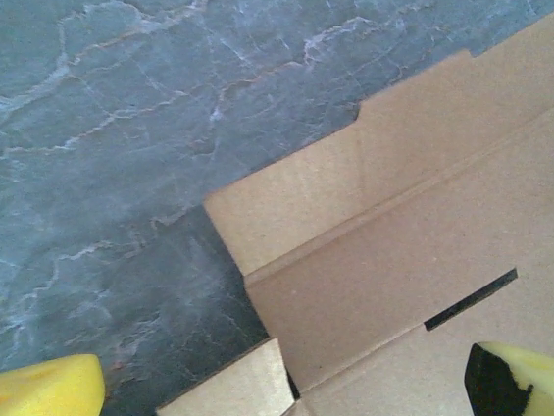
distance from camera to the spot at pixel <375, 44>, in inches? Roughly 7 in
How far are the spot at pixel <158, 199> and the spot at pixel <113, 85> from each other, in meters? Roughly 0.04 m
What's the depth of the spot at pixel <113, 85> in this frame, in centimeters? Roughly 14 cm
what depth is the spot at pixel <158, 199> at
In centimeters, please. Roughly 14 cm
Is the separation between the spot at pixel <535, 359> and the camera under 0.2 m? Yes
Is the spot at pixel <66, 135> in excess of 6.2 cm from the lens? Yes
